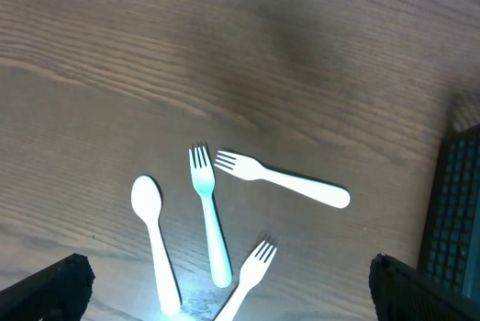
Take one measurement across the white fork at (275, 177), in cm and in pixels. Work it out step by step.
Actual span ~ 16.3 cm
Endpoints: (215, 158), (349, 202)
Span in pixels = sqrt((349 - 215)**2 + (202 - 158)**2) = 141 px
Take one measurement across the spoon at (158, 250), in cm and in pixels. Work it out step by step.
Actual span ~ 16.2 cm
Endpoints: (140, 176), (174, 314)
Span in pixels = sqrt((174 - 140)**2 + (314 - 176)**2) = 142 px
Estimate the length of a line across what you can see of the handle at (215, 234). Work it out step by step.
Actual span ~ 10.3 cm
Endpoints: (209, 196), (224, 287)
Span in pixels = sqrt((224 - 209)**2 + (287 - 196)**2) = 92 px
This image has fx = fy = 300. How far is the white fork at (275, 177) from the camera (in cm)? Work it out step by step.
Depth = focal length * actual span / span in pixels = 300 * 16.3 / 141 = 34.7 cm
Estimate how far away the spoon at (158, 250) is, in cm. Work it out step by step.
Depth = focal length * actual span / span in pixels = 300 * 16.2 / 142 = 34.2 cm
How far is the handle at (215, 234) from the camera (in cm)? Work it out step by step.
Depth = focal length * actual span / span in pixels = 300 * 10.3 / 92 = 33.6 cm
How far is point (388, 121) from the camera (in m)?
0.36
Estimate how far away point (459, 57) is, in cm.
36.3
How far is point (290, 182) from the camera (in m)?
0.35
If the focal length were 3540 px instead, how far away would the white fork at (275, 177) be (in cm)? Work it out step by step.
Depth = focal length * actual span / span in pixels = 3540 * 16.3 / 141 = 409.2 cm
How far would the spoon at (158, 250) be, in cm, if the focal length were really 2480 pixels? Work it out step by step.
Depth = focal length * actual span / span in pixels = 2480 * 16.2 / 142 = 282.9 cm
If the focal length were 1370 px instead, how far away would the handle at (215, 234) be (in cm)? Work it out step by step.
Depth = focal length * actual span / span in pixels = 1370 * 10.3 / 92 = 153.4 cm
